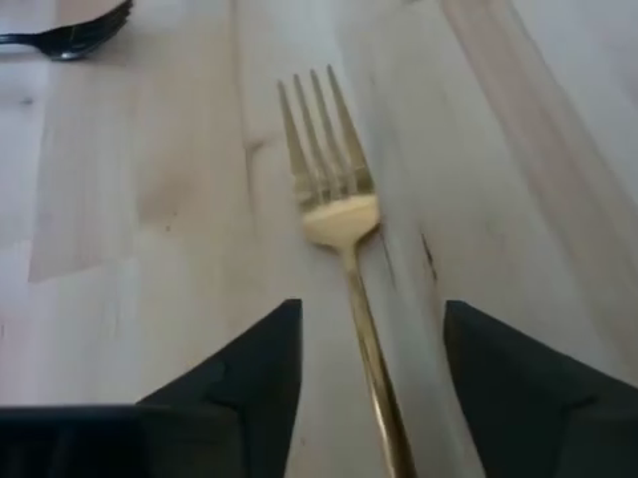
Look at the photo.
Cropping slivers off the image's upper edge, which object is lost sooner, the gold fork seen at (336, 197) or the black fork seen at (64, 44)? The black fork
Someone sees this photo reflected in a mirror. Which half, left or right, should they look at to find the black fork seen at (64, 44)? Right
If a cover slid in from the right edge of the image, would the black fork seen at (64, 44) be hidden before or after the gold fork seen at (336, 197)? After
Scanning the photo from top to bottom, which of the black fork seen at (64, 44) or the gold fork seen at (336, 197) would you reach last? The gold fork
